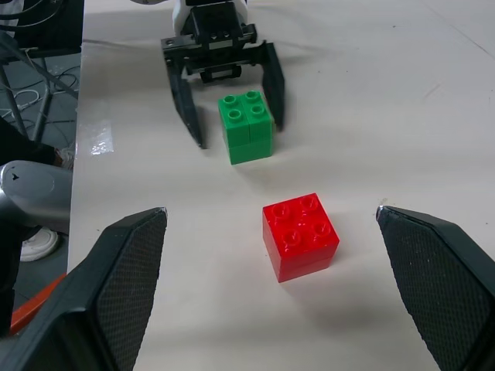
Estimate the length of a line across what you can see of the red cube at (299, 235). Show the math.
True size ≈ 4.4 cm
Endpoints: (288, 199), (312, 273)
Size in the image = √((312 − 288)² + (273 − 199)²) = 78 px
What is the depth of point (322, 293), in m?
0.166
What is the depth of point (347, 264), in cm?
17.3
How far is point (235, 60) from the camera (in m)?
0.257
